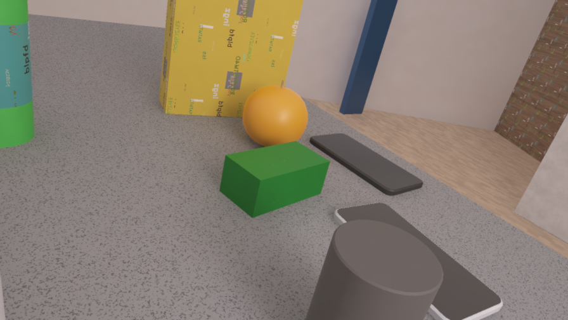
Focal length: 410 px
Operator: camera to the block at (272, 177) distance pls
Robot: 36.7 cm
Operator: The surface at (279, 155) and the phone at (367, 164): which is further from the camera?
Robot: The phone at (367, 164)
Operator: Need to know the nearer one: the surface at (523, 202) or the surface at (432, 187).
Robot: The surface at (432, 187)
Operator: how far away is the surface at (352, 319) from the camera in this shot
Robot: 20.8 cm
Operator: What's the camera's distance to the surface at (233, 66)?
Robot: 55.2 cm
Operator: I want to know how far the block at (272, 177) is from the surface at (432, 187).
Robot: 25.3 cm
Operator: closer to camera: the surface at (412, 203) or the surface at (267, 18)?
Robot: The surface at (412, 203)
